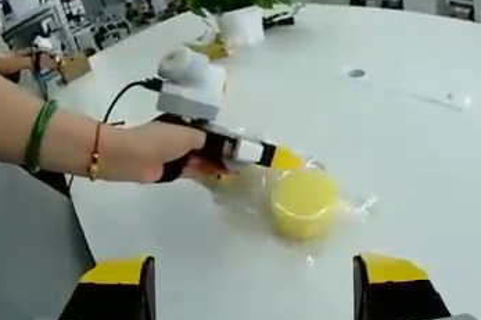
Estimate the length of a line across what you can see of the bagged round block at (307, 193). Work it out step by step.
Actual size: about 8.8 cm
Opposite edges: (307, 166), (307, 240)
Apparent size = 240 - 166 = 74 px
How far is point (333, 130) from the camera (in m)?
0.462
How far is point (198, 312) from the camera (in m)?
0.261
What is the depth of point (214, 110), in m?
0.308
